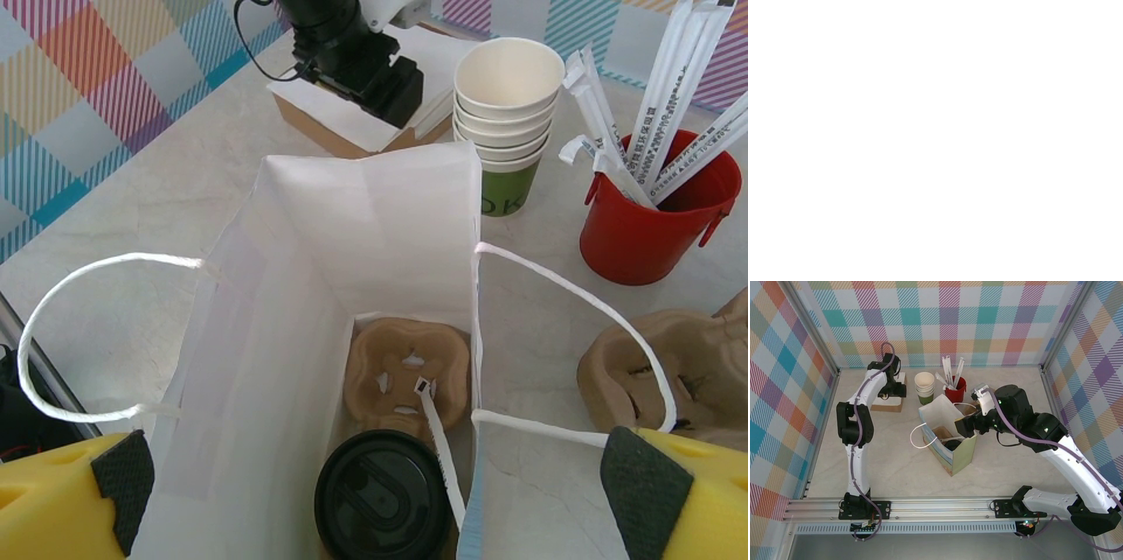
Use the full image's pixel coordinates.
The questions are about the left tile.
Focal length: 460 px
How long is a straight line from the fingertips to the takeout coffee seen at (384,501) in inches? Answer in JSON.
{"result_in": 8.5}

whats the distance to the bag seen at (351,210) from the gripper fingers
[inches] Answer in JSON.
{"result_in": 7.5}

